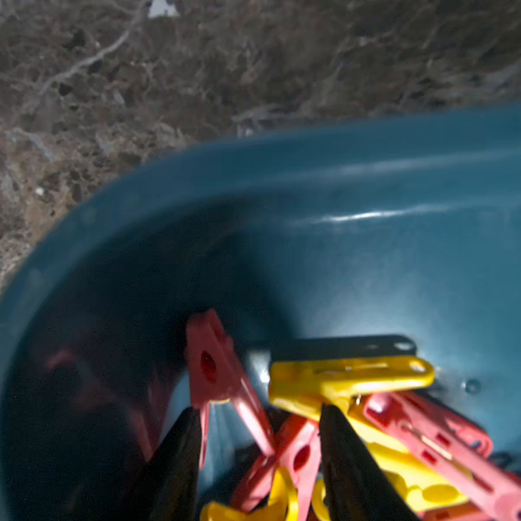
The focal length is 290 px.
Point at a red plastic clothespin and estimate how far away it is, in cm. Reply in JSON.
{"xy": [392, 411], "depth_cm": 10.1}
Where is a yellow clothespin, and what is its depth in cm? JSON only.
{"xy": [282, 505], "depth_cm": 10.2}
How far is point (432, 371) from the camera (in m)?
0.099
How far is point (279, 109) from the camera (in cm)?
9.5
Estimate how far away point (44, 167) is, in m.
0.102
